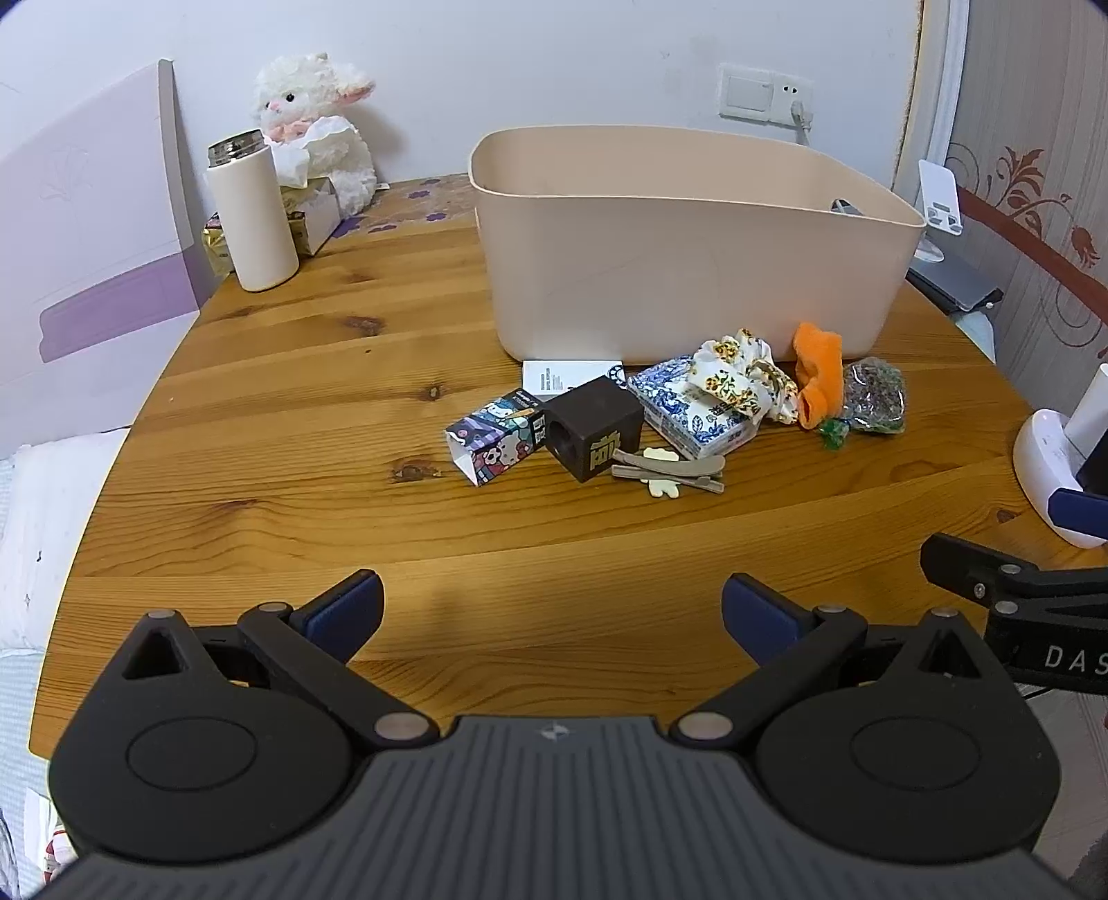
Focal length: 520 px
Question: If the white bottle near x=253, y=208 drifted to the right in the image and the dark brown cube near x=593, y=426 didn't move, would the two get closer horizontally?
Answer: Yes

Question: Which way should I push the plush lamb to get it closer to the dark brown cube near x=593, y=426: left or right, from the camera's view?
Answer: Right

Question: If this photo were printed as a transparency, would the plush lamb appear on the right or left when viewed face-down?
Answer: Right

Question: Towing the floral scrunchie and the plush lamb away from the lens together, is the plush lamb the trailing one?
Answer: No

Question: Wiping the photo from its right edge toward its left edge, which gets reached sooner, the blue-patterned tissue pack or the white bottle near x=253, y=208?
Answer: The blue-patterned tissue pack

